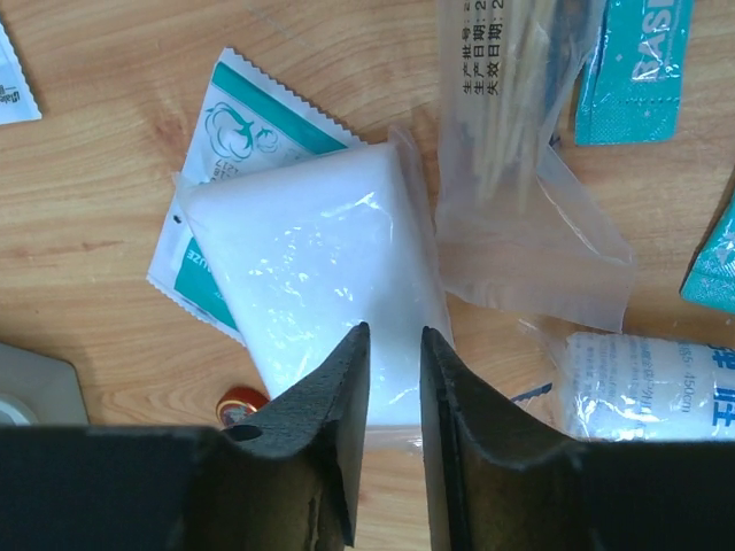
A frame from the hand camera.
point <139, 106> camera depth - 0.168 m.
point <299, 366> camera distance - 0.162 m.
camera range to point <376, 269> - 0.141 m.
